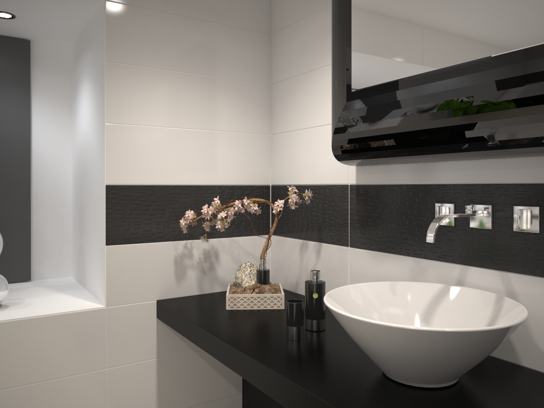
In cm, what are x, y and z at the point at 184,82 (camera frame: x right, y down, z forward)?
(-44, -53, 235)

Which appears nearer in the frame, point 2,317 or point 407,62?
point 407,62

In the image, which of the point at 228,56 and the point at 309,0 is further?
the point at 228,56

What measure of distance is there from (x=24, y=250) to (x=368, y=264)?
1959 mm

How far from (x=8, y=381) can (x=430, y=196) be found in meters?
1.84

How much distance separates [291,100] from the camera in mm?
2463

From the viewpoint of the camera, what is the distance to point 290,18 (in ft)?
8.09

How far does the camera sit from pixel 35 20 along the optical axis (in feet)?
7.89

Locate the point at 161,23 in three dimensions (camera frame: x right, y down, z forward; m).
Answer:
(-0.54, -0.80, 2.28)

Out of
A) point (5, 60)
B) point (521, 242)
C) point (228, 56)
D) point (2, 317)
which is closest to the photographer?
point (521, 242)

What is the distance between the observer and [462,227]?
5.28ft

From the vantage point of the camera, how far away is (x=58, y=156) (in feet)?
9.24

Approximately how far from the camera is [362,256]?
2020mm

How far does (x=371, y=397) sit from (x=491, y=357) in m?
0.53

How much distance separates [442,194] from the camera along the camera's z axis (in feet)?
5.50

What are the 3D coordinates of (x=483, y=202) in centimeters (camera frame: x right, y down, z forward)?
(69, 5, 155)

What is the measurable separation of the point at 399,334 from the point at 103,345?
1512 mm

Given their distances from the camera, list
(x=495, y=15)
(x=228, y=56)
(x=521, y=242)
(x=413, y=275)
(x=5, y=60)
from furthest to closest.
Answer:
(x=5, y=60)
(x=228, y=56)
(x=413, y=275)
(x=521, y=242)
(x=495, y=15)

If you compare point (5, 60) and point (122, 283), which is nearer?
point (122, 283)

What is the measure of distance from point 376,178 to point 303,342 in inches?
28.6

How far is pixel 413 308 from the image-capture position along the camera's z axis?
158 cm

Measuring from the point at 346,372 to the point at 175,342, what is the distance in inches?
46.9

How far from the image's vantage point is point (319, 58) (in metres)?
2.27
